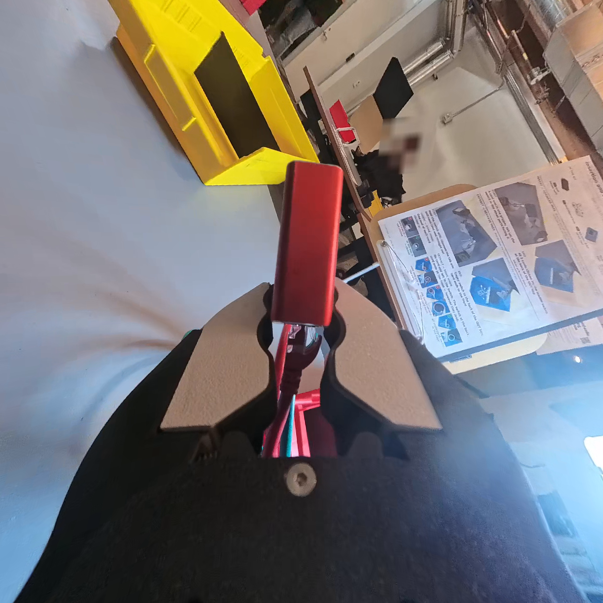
**So how far away from us is point 171,142 in this picture? (Unit: centimeters) Roughly is fine.**
32 cm

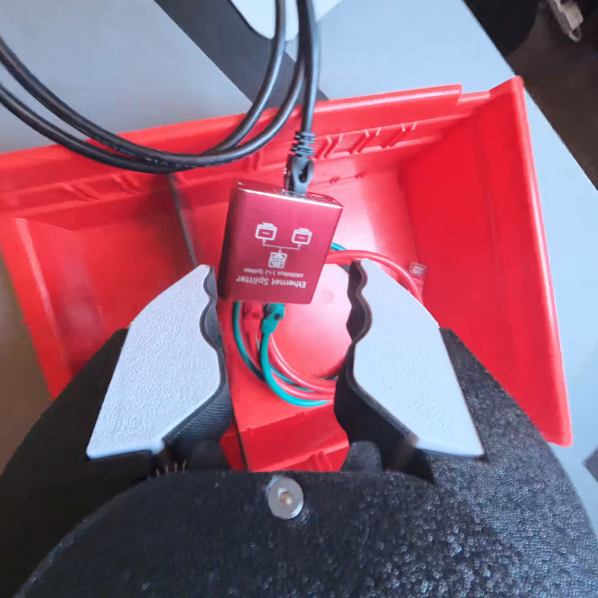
**So how far away from us is point 233,52 in this picture? (Unit: centimeters) Roughly is fine.**
22 cm

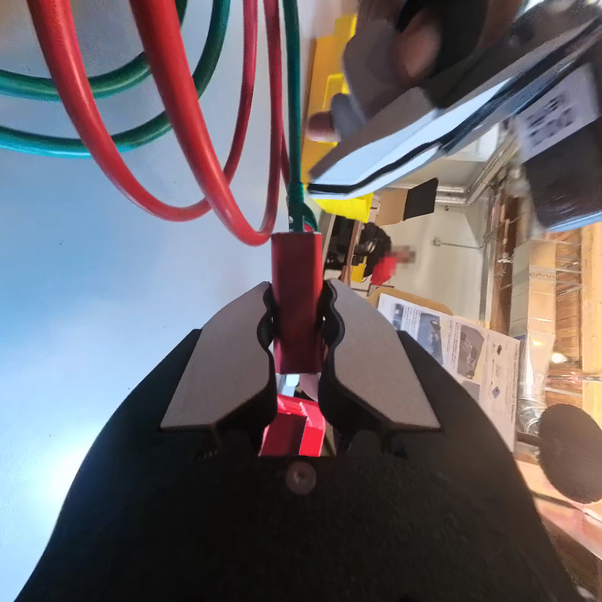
**So how far away from us is point 478,140 in this picture? (Unit: centimeters) Roughly is fine.**
449 cm

